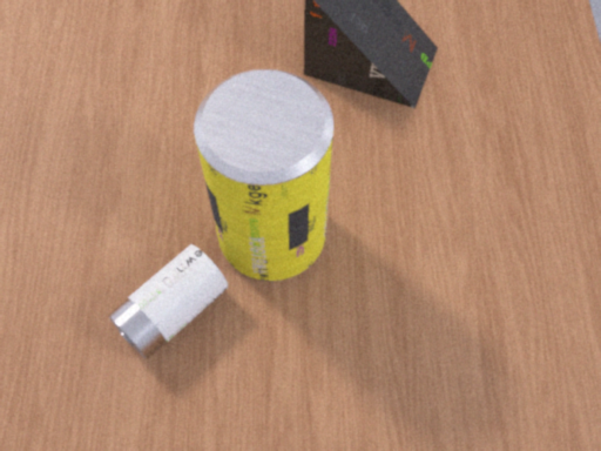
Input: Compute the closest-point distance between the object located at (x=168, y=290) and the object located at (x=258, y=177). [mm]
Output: 13 millimetres
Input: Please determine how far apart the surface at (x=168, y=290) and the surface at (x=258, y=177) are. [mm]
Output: 104 millimetres
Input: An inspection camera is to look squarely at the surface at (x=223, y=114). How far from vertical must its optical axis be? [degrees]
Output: 0 degrees
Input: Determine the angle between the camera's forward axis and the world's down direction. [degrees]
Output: 27 degrees
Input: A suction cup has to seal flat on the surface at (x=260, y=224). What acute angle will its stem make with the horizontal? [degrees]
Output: 0 degrees
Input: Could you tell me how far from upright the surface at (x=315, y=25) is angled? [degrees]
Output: 0 degrees
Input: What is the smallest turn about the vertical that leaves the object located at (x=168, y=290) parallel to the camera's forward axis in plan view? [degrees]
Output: 45 degrees
